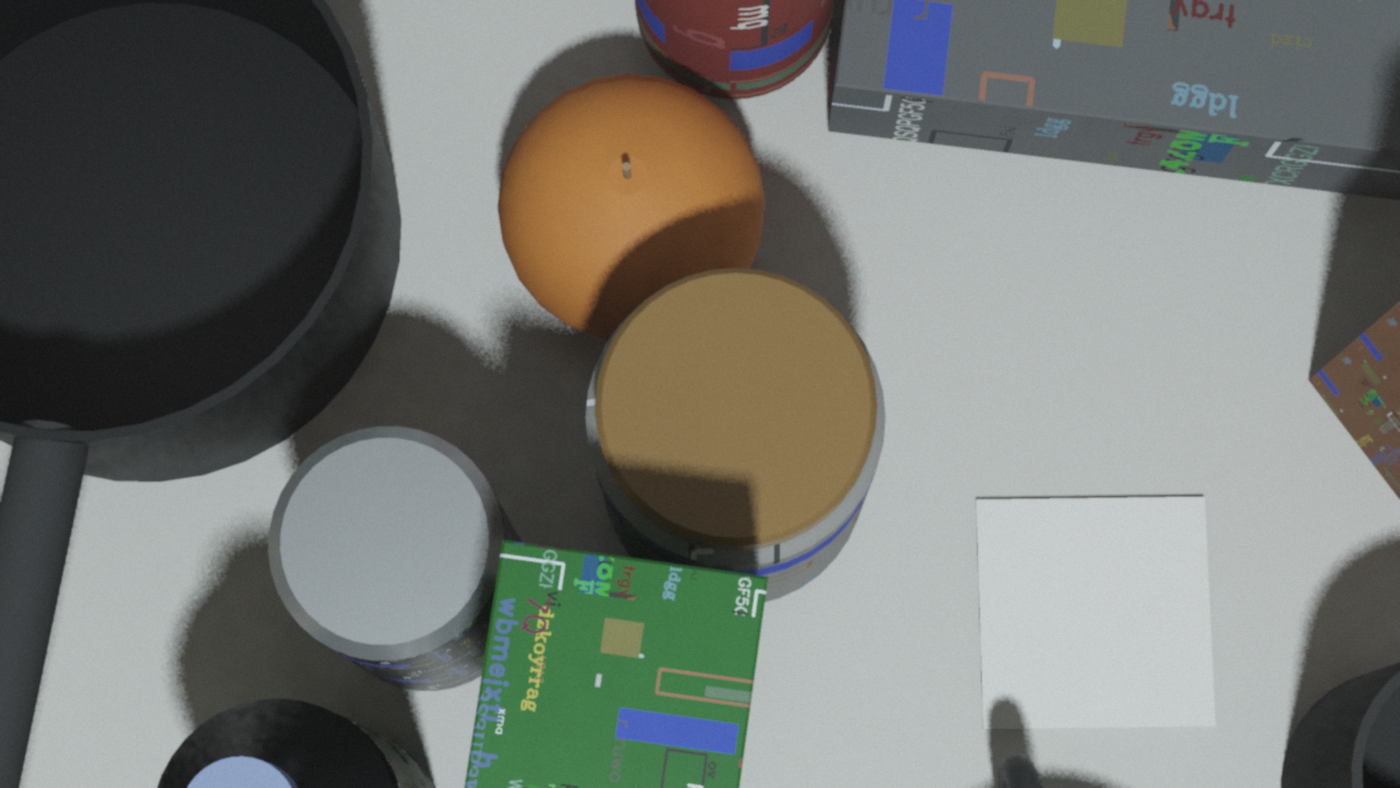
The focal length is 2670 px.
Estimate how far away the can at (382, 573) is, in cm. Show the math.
Physical size ≈ 6.7 cm
Edge pixels: (356, 664), (425, 432)
Size in pixels = sqrt((425 - 356)^2 + (664 - 432)^2) = 242 px
Distance from the camera = focal length * physical size / size in pixels = 2670 * 6.7 / 242 = 73.9 cm
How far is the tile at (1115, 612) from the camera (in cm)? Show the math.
Physical size ≈ 7.4 cm
Edge pixels: (979, 615), (1209, 610)
Size in pixels = sqrt((1209 - 979)^2 + (615 - 610)^2) = 230 px
Distance from the camera = focal length * physical size / size in pixels = 2670 * 7.4 / 230 = 85.9 cm
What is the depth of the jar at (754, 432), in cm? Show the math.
Physical size ≈ 8.4 cm
Edge pixels: (592, 379), (874, 471)
Size in pixels = sqrt((874 - 592)^2 + (471 - 379)^2) = 297 px
Distance from the camera = focal length * physical size / size in pixels = 2670 * 8.4 / 297 = 75.5 cm
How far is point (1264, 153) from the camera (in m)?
0.850
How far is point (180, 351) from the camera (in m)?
0.872
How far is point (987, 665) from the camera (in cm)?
85.2
